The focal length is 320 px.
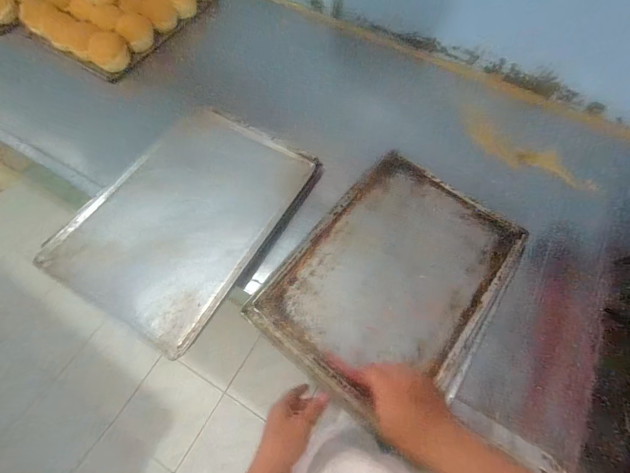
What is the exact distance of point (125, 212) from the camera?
62.0 cm

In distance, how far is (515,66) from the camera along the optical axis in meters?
0.828

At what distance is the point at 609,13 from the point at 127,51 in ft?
3.756

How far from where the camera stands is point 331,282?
0.586m

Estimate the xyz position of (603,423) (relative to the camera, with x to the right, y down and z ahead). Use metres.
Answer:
(0.428, 0.278, 0.468)

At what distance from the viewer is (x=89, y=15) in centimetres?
84.3

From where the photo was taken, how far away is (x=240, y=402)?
1.250 meters

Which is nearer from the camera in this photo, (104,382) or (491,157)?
(491,157)

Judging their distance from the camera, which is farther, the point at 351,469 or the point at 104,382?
the point at 104,382

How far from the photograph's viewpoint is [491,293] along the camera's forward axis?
0.586m

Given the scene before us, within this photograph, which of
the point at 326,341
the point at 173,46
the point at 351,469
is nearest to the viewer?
the point at 351,469

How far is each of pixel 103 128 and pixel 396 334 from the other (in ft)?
3.206

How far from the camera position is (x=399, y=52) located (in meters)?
0.926

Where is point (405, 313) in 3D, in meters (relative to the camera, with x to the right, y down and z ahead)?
(0.160, 0.137, 0.560)

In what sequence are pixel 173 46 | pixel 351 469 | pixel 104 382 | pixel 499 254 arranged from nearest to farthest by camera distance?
pixel 351 469 < pixel 499 254 < pixel 173 46 < pixel 104 382

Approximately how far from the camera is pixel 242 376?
1.275 m

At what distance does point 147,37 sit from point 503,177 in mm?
1009

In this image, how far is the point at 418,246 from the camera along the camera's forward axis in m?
0.609

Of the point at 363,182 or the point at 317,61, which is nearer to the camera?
the point at 363,182

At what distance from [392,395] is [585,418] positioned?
349mm

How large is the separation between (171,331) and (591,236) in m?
0.822

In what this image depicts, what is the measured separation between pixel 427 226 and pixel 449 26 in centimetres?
61.2

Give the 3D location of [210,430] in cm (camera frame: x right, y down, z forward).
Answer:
(-40.2, 75.0, 121.6)
